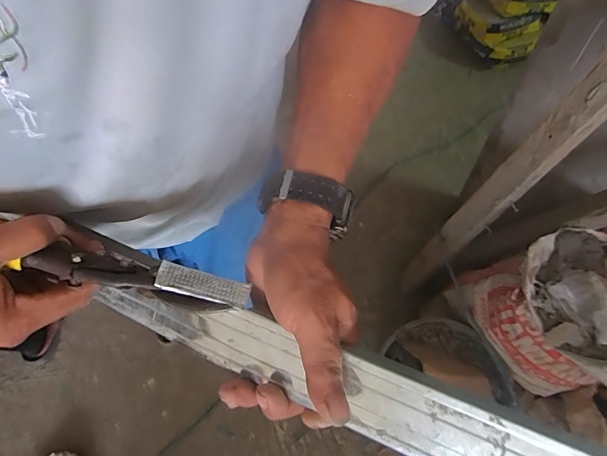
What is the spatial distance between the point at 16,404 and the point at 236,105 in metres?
1.388

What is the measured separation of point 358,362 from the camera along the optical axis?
0.820 feet

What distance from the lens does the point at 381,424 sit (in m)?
0.245

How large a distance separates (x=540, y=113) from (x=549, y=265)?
0.417 meters

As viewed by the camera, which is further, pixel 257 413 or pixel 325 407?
pixel 257 413

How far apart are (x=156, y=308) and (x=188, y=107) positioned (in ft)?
0.519

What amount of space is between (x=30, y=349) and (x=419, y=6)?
1.419m

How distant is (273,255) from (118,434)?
1.196 metres

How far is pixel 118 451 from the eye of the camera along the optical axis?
3.733ft

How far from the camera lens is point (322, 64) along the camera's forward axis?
0.293 metres

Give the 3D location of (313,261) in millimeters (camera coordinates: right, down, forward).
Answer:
(7, 22, 257)

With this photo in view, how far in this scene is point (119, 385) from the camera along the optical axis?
1.239 metres

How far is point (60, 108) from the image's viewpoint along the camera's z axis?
0.219 m

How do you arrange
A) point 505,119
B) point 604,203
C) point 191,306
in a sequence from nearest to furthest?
point 191,306
point 604,203
point 505,119

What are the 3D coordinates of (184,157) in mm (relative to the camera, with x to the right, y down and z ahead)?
(-88, -52, 290)

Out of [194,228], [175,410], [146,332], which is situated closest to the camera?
[194,228]

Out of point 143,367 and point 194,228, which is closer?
point 194,228

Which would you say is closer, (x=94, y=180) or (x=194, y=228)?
(x=94, y=180)

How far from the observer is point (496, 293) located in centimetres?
85.0

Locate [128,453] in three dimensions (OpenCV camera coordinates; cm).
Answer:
(-50.3, 65.0, 113.3)

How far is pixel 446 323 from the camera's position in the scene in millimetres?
1020

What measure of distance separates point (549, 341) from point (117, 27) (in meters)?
0.816

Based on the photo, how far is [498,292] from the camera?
0.844m
